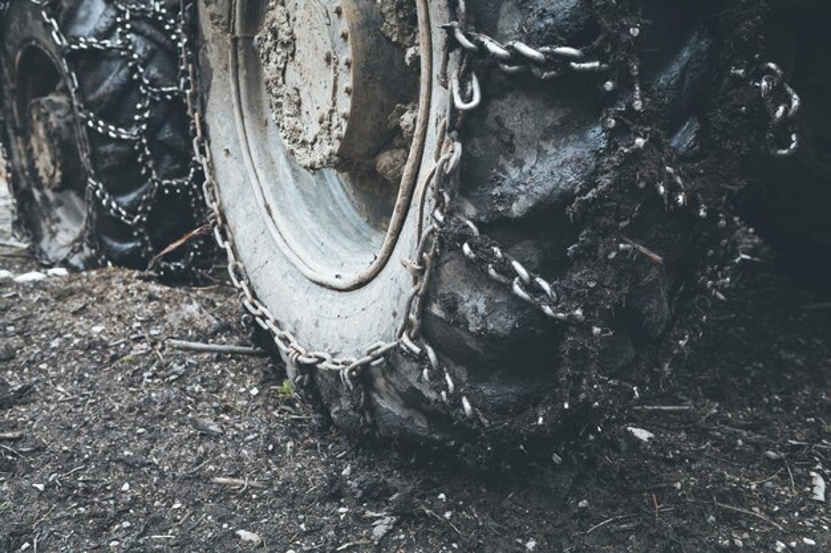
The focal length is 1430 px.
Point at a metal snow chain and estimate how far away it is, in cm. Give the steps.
Pixel: (239, 272)
Opposite edges: (183, 23), (348, 386)
Size in the image = sqrt((348 - 183)**2 + (386 - 23)**2) = 399 px
Physical size ~ 57.0 cm
Depth = focal length * physical size / size in the image = 1430 * 57.0 / 399 = 204.3 cm
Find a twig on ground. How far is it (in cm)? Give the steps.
Pixel: (215, 348)
Opposite edges: (165, 342), (267, 353)
Size in the image = sqrt((267 - 165)**2 + (353 - 342)**2) = 103 px
Physical size ~ 16.3 cm
Depth = focal length * physical size / size in the image = 1430 * 16.3 / 103 = 226.3 cm
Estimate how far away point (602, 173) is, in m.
1.612
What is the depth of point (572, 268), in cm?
165.1
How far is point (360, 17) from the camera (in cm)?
190.1
